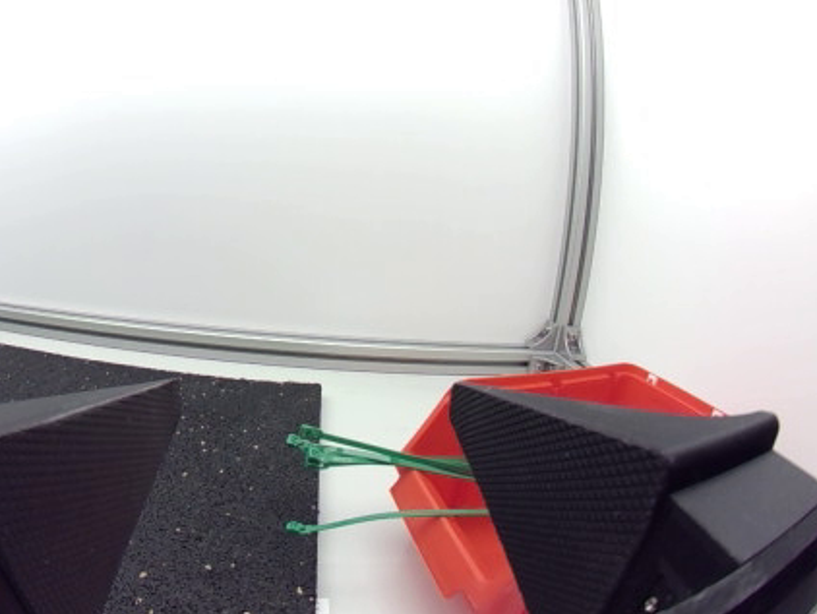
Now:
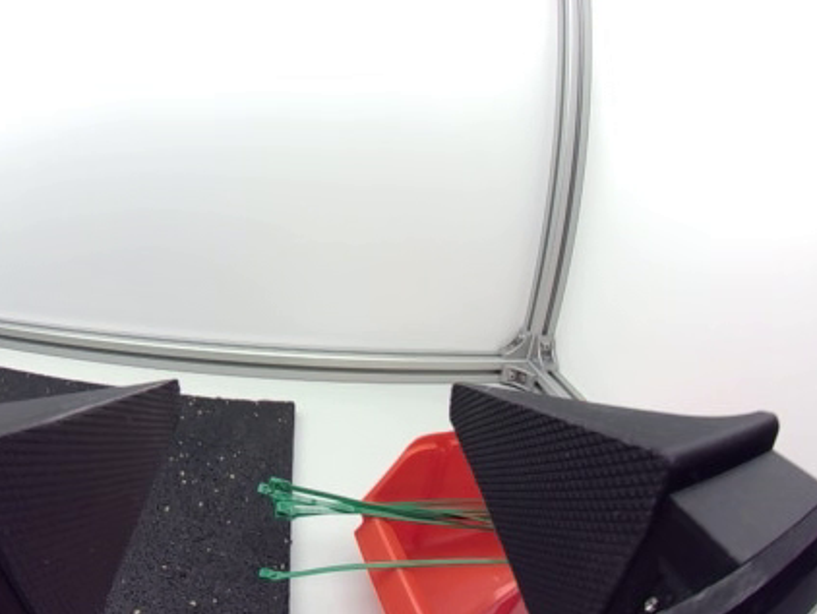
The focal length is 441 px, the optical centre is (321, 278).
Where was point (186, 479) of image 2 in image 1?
[207, 448]
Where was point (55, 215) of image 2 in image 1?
[83, 200]
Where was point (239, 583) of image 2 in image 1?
[260, 548]
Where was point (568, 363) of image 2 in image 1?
[595, 353]
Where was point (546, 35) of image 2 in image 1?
[560, 36]
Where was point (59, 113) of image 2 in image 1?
[93, 101]
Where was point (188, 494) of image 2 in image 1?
[209, 462]
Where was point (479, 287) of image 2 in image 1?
[503, 279]
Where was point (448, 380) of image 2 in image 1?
[473, 371]
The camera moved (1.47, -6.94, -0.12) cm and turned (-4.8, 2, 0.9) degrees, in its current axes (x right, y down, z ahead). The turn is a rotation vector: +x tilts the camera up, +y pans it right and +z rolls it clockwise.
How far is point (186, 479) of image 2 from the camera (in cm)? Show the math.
Same point in image 1: (207, 448)
Lens distortion: too large to triangulate
Depth ≈ 38.1 cm
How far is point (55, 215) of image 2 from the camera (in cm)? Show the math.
Same point in image 1: (83, 200)
Lens distortion: too large to triangulate
Depth ≈ 59.0 cm
